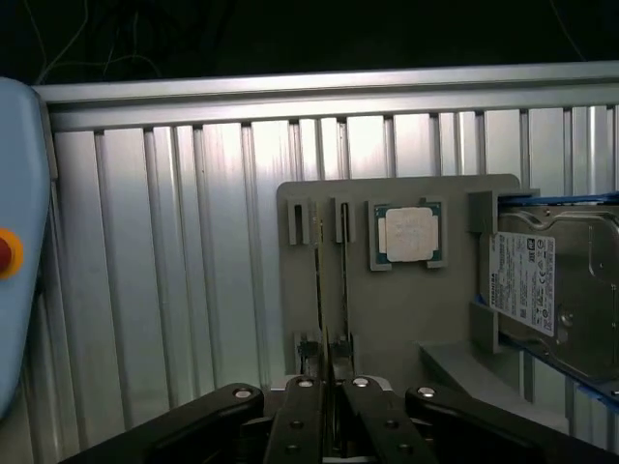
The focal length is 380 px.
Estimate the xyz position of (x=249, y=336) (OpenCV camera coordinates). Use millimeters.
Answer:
(-51, 86, 327)

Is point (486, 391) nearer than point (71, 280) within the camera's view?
Yes

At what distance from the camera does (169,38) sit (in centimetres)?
106.0

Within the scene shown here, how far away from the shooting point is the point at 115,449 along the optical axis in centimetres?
7.5

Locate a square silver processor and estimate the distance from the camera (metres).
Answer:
(407, 234), 0.306 metres

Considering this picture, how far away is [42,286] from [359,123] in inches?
11.75

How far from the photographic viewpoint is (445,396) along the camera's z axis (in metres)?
0.098

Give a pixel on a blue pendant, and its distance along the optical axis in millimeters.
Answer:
(17,242), 271 millimeters

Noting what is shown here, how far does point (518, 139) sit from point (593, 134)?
69 millimetres

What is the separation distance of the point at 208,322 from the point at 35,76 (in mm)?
1120

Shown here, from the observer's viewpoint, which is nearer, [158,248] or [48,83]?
[158,248]

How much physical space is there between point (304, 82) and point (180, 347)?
24.7 cm

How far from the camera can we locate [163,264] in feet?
1.048

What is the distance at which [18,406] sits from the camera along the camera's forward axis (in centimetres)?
31.9

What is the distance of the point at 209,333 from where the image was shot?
1.067 feet

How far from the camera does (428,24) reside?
108.9 cm

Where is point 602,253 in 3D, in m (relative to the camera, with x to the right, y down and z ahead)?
(0.151, 0.009, 0.193)

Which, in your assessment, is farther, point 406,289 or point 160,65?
point 160,65

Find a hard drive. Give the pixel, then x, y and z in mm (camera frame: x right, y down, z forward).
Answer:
(557,286), at (149, 30, 225)

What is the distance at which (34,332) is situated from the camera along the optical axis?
0.316m
